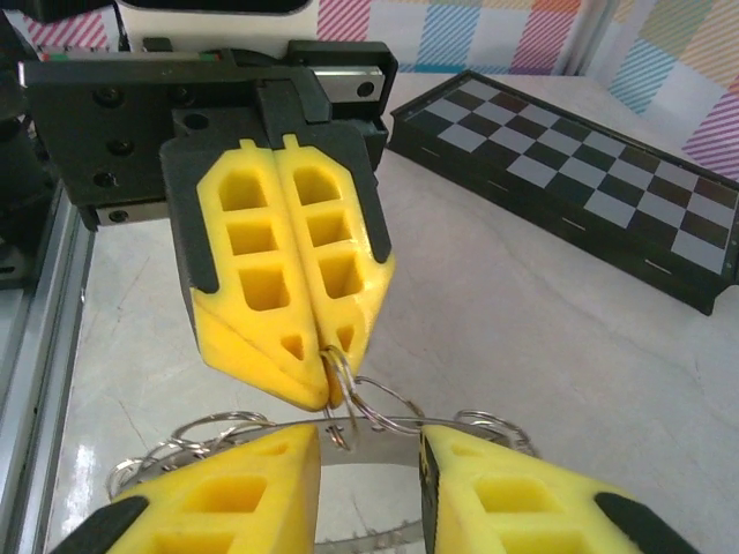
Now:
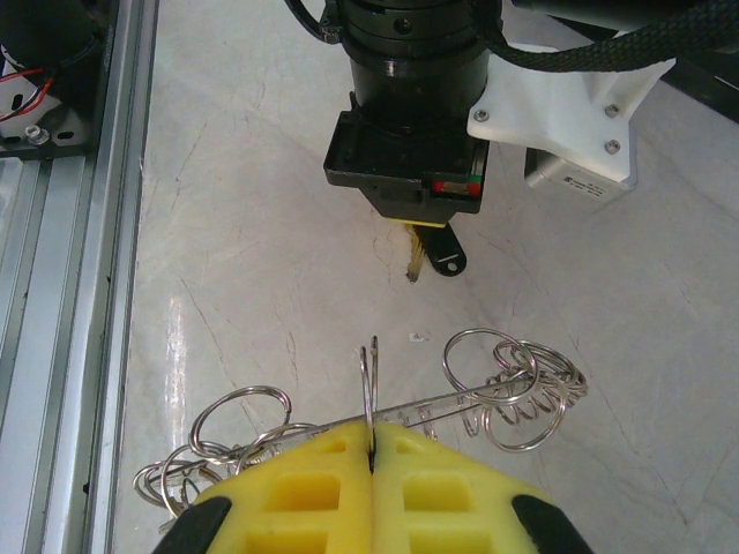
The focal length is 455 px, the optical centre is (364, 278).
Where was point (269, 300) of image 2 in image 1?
[209, 416]
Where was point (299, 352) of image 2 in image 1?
hidden
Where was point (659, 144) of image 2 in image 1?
[533, 268]
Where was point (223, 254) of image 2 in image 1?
[163, 375]
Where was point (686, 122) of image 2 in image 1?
[549, 252]
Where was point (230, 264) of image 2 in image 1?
[170, 384]
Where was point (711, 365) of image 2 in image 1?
[604, 443]
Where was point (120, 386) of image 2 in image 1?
[42, 520]
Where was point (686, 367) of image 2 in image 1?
[585, 447]
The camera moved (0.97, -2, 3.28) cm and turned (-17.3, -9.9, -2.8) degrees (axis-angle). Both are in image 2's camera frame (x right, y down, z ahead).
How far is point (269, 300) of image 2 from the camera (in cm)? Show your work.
Match in image 1: (209, 416)
Lens distortion: small
Without the rotation = (209, 416) rotated by (17.3, 9.9, 2.8) degrees = (295, 267)
Parallax in y = 267 - 300 = -33 px
Pixels from centre = 267 - 278 = -11 px
Depth = (focal length * move down - pixels from centre * move ahead) / parallax = (455 * (-2) - (-11) * 3.28) / (-33) = (-910 - (-36.08)) / (-33) = -873.92 / (-33) = 26.5 cm
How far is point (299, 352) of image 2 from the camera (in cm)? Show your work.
Match in image 1: hidden, so can't triangulate
Depth: about 25.6 cm
